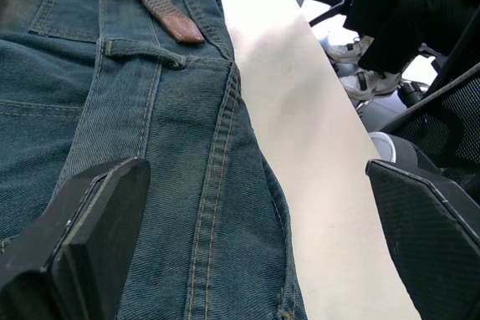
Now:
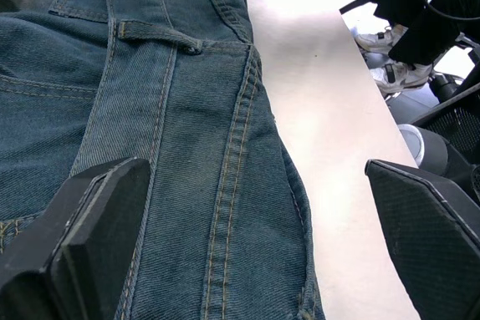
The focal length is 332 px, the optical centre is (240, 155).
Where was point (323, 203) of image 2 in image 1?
[301, 210]
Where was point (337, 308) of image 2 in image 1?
[318, 310]
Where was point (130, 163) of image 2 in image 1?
on the gripper
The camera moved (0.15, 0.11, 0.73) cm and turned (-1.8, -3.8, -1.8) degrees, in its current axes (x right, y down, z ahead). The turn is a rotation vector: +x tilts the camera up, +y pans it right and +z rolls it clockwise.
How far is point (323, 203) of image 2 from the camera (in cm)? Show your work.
Same point in image 1: (301, 210)
Lens distortion: small
Corrected for the turn = (301, 210) rotated by (1.8, 3.8, 1.8) degrees = (322, 202)
Disparity in x = 322 − 323 = -1 px, too small to triangulate
Depth by eye ≈ 18.4 cm
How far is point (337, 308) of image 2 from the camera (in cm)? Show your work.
Same point in image 1: (318, 310)
Lens distortion: small
Corrected for the turn = (318, 310) rotated by (1.8, 3.8, 1.8) degrees = (336, 303)
Disparity in y = 303 − 308 = -5 px, too small to triangulate
Depth by eye ≈ 15.3 cm
